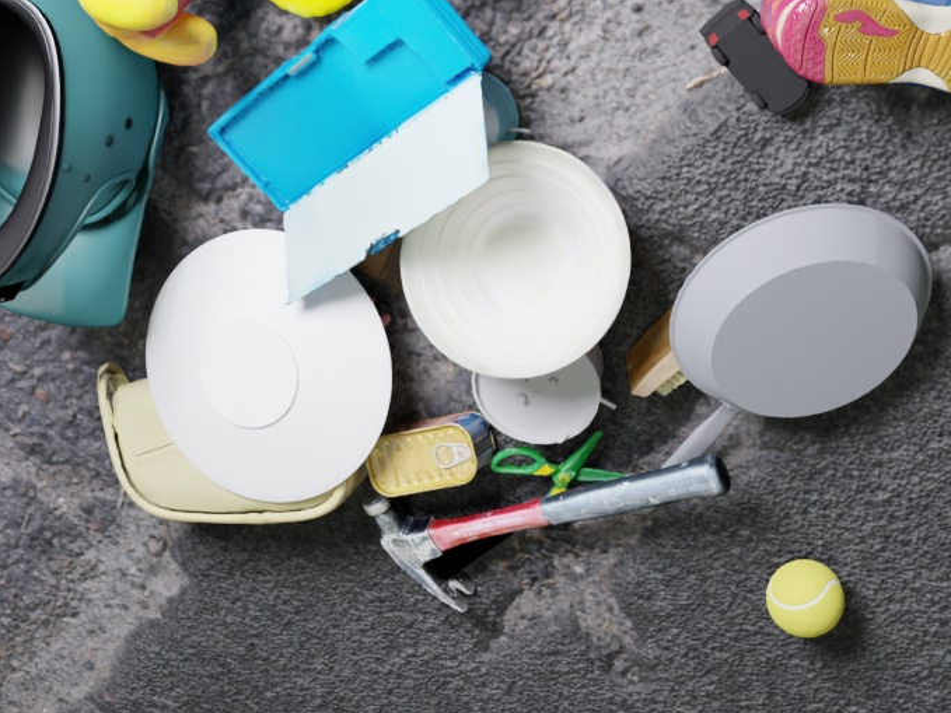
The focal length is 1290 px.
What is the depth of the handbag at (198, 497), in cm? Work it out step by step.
Edge pixels: (96, 371), (359, 485)
Actual size ≈ 25.4 cm
Size in the image = √((359 − 96)² + (485 − 371)²) = 287 px
Depth = focal length × actual size / size in the image = 1290 × 25.4 / 287 = 114.2 cm
